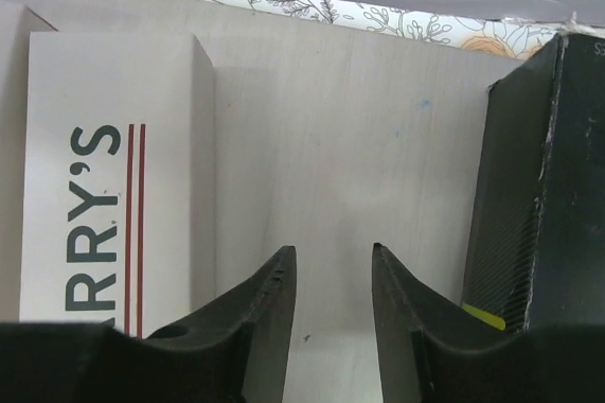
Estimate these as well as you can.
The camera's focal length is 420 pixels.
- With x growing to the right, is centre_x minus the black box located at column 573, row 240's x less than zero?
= yes
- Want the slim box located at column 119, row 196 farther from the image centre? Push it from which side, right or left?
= right
